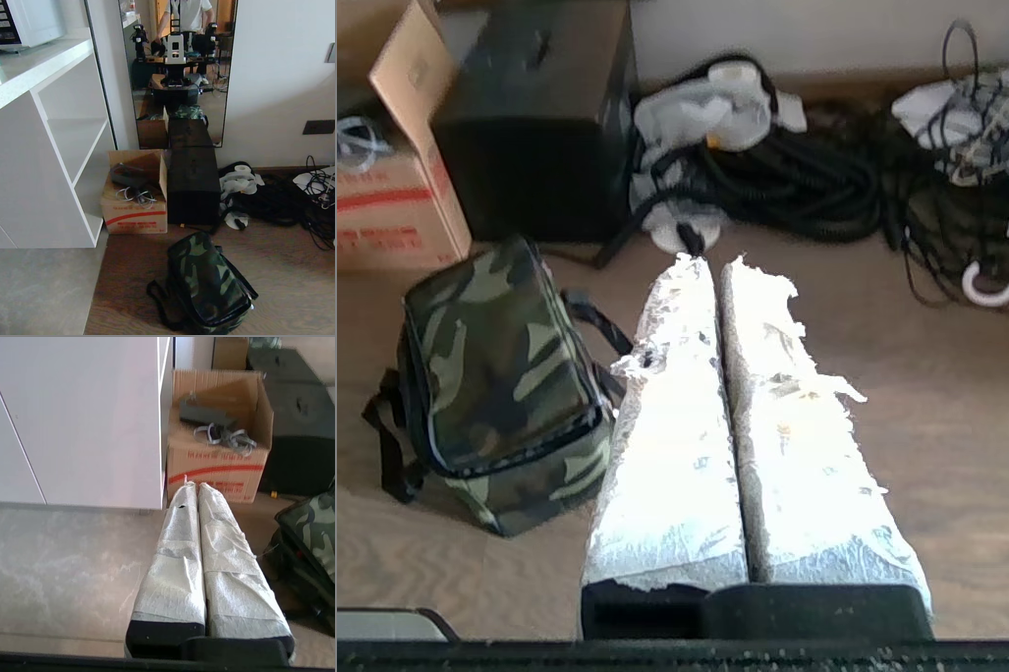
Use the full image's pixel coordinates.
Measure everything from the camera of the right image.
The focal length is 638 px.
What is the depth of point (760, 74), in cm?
121.4
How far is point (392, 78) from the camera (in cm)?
85.8
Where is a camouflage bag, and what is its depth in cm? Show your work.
Position in the image: (496, 382)
Edge pixels: (463, 501), (545, 265)
Size in the image = sqrt((545 - 463)**2 + (501 - 265)**2) = 250 px
True size ~ 30.4 cm
Depth = focal length * true size / size in the image = 638 * 30.4 / 250 = 77.6 cm
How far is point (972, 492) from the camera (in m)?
0.77
